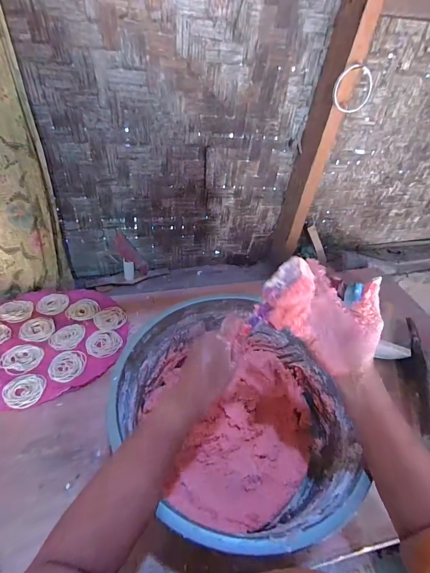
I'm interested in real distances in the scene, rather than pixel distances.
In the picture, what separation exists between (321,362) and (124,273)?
748 millimetres

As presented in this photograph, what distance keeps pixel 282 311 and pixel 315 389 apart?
312 millimetres

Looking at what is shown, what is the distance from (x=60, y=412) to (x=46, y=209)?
0.502 meters

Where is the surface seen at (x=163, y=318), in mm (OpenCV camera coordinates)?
(-101, 62, 587)

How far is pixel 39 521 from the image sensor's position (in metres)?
0.486

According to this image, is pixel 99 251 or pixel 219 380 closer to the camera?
pixel 219 380

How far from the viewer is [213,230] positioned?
3.368 feet

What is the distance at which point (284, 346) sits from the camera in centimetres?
66.1

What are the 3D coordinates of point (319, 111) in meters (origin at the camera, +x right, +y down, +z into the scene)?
(0.266, -0.445, 0.764)

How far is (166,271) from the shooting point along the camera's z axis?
1.063 metres

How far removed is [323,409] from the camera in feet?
1.929

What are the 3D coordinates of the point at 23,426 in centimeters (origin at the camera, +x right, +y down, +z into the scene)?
(-37.1, 27.1, 58.1)

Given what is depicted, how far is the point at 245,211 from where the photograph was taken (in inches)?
39.54

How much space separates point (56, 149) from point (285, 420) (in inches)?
32.26

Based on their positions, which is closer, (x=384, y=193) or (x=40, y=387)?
(x=40, y=387)

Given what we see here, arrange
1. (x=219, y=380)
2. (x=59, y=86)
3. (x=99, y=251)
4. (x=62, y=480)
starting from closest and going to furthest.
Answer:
(x=219, y=380)
(x=62, y=480)
(x=59, y=86)
(x=99, y=251)

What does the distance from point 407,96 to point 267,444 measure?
3.201 feet

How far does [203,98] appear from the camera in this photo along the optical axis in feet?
2.420

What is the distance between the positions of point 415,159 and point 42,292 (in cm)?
124.6

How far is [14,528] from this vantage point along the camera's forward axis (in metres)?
0.477

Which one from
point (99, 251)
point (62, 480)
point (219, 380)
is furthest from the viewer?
point (99, 251)

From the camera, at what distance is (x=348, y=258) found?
102.9 centimetres

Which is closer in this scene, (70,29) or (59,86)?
(70,29)
